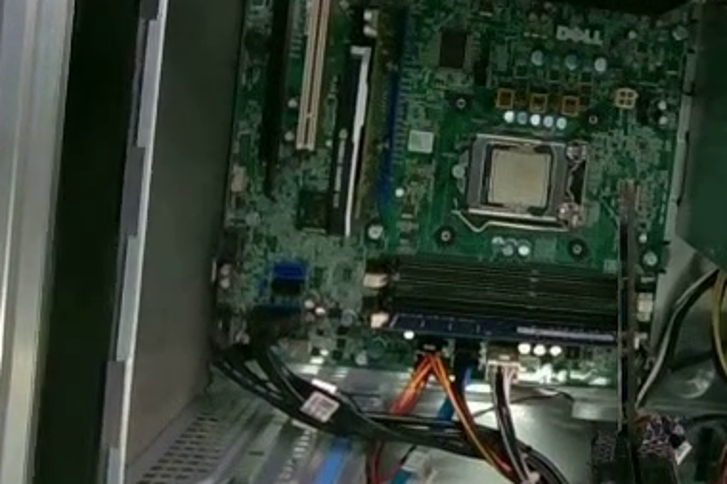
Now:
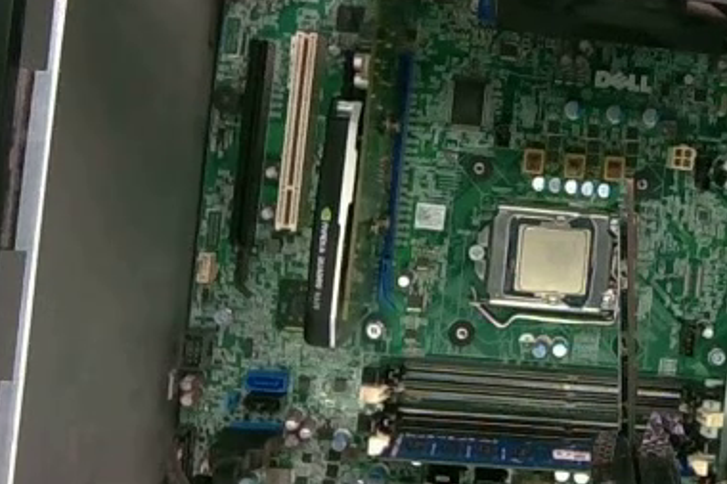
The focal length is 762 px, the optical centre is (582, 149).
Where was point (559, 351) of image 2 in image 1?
[524, 250]
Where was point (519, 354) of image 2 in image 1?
[491, 253]
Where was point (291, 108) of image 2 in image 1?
[309, 51]
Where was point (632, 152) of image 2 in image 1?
[585, 92]
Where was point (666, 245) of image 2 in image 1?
[612, 169]
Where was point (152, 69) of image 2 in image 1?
[202, 18]
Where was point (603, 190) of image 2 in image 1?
[561, 123]
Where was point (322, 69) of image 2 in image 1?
[333, 20]
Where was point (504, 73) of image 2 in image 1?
[482, 26]
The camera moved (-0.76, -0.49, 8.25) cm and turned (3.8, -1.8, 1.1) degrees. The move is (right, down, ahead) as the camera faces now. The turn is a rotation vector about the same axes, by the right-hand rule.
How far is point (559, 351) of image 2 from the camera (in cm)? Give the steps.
In image 1: (524, 250)
Lens distortion: small
With the camera's turn undone = (524, 250) rotated by (-3.8, 1.8, -1.1) degrees = (550, 303)
Shift in y = 303 - 351 = -48 px
Pixels from centre = 303 - 149 = 154 px
Depth = (focal length × move down - pixels from centre × move ahead) / shift = (762 × (-0.49) - 154 × 8.25) / (-48) = (-373.38 - 1270.5) / (-48) = -1643.88 / (-48) = 34.2 cm
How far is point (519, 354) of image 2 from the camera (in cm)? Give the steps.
In image 1: (491, 253)
Lens distortion: small
With the camera's turn undone = (491, 253) rotated by (-3.8, 1.8, -1.1) degrees = (517, 306)
Shift in y = 306 - 354 = -48 px
Pixels from centre = 306 - 149 = 157 px
Depth = (focal length × move down - pixels from centre × move ahead) / shift = (762 × (-0.49) - 157 × 8.25) / (-48) = (-373.38 - 1295.25) / (-48) = -1668.63 / (-48) = 34.8 cm
